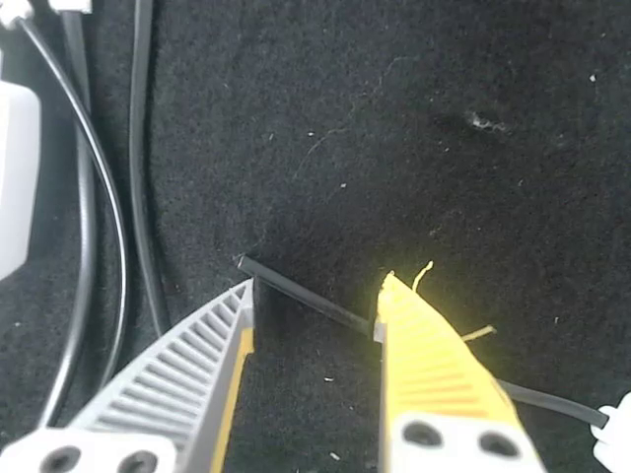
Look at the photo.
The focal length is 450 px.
Question: what depth is the spot at x=578, y=453 at
(A) 19 in
(B) 3 in
(C) 6 in
(D) 11 in
Answer: C

Question: what depth is the spot at x=188, y=199 at
(A) 10 in
(B) 5 in
(C) 4 in
(D) 7 in
Answer: B

Question: what depth is the spot at x=305, y=182 at
(A) 9 in
(B) 5 in
(C) 3 in
Answer: B

Question: what depth is the spot at x=204, y=29 at
(A) 5 in
(B) 8 in
Answer: A

Question: what depth is the spot at x=344, y=393 at
(A) 11 in
(B) 6 in
Answer: B

Question: what depth is the spot at x=85, y=347 at
(A) 10 in
(B) 5 in
Answer: B

